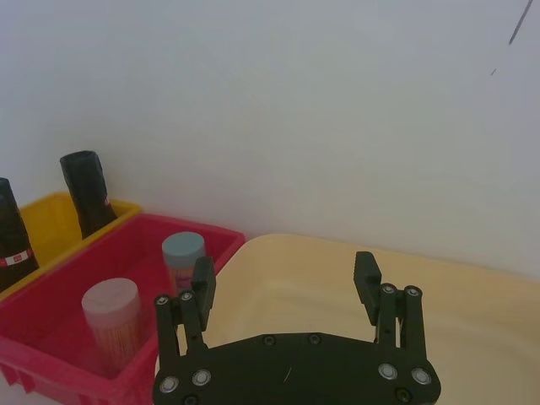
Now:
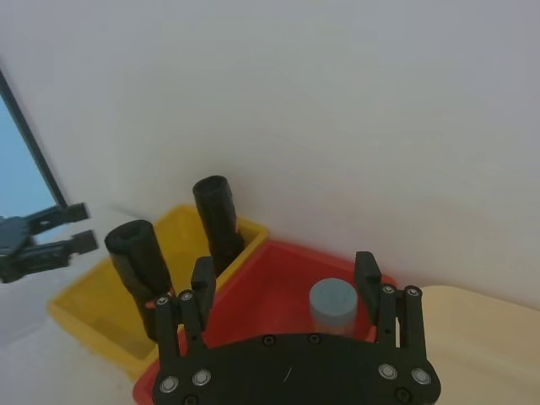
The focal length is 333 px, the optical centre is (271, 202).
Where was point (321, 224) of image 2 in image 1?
[186, 194]
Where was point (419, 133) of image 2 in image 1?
[246, 103]
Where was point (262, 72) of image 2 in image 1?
[126, 56]
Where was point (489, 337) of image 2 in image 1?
[316, 273]
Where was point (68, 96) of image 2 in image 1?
out of view
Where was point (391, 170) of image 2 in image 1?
[232, 137]
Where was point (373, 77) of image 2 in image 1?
[208, 58]
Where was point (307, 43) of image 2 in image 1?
[158, 31]
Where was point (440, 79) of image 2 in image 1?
[253, 59]
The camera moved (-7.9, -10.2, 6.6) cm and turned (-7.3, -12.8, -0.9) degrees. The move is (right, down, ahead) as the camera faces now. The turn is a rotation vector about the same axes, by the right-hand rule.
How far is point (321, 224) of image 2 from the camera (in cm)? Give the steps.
Same point in image 1: (186, 194)
Lens distortion: small
With the camera's turn undone = (186, 194) rotated by (7.3, 12.8, 0.9) degrees = (262, 151)
Disparity in y = 151 - 224 = -73 px
Pixels from centre = 151 - 202 = -51 px
Depth = (focal length * move down - pixels from centre * move ahead) / disparity = (333 * (-10.2) - (-51) * 6.6) / (-73) = (-3396.6 - (-336.6)) / (-73) = -3060 / (-73) = 41.9 cm
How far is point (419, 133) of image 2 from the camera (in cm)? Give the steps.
Same point in image 1: (246, 103)
Lens distortion: small
With the camera's turn undone = (246, 103) rotated by (7.3, 12.8, 0.9) degrees = (324, 54)
Disparity in x = 324 - 419 = -95 px
Pixels from centre = 324 - 271 = 53 px
Depth = (focal length * move right - pixels from centre * move ahead) / disparity = (333 * (-7.9) - 53 * 6.6) / (-95) = (-2630.7 - 349.8) / (-95) = -2980.5 / (-95) = 31.4 cm
